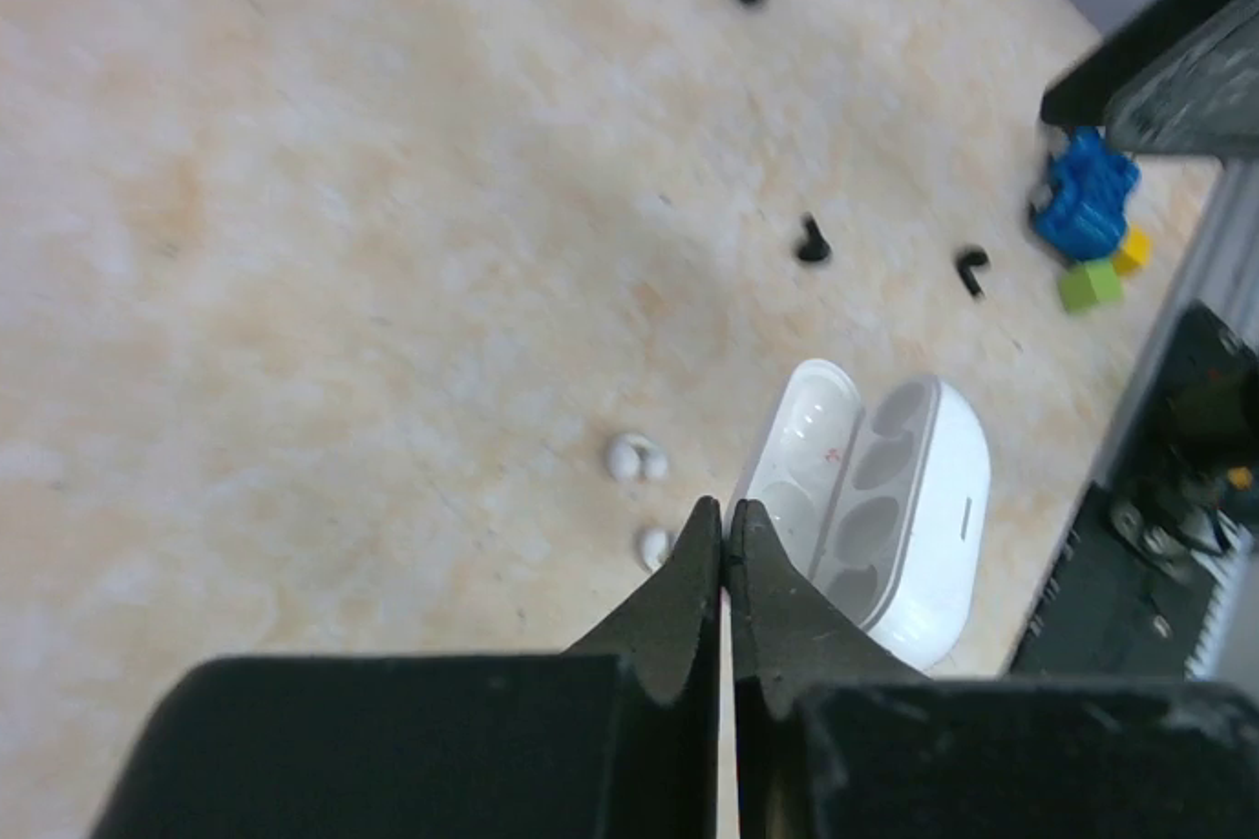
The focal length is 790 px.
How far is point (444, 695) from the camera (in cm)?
3.2
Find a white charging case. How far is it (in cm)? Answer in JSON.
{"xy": [870, 483], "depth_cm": 15.5}
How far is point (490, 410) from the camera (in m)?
0.36
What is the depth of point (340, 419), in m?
0.33
